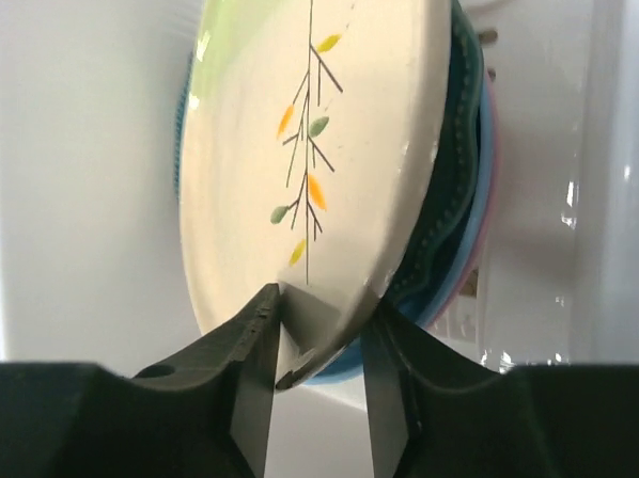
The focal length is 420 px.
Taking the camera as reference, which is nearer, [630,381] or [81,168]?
[630,381]

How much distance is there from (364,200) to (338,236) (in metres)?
0.01

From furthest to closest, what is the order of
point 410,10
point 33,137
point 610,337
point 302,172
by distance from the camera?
point 33,137 > point 610,337 > point 302,172 > point 410,10

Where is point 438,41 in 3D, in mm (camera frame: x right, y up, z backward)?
(26, 44, -92)

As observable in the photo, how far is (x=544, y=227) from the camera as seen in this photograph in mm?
189

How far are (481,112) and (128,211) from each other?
21.1 cm

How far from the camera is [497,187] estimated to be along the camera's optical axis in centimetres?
19.9

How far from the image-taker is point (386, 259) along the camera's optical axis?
104 mm

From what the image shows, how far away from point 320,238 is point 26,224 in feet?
0.59

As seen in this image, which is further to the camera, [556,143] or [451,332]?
[451,332]

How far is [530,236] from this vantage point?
0.19 m

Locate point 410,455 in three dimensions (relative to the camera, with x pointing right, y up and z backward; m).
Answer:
(0.015, -0.036, -0.068)

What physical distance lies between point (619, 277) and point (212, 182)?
0.20 metres

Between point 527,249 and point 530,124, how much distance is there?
0.06 meters

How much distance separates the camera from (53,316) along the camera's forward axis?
233 millimetres

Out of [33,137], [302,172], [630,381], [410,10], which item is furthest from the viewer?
[33,137]

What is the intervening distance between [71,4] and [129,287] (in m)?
0.16

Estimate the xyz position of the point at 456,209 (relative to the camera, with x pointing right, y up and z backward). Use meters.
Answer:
(0.048, 0.010, -0.146)

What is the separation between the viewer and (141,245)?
26.8 centimetres

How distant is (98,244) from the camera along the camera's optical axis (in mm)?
248

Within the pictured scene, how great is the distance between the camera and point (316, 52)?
0.14 metres

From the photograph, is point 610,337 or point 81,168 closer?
point 610,337

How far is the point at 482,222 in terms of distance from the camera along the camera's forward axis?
5.89 inches
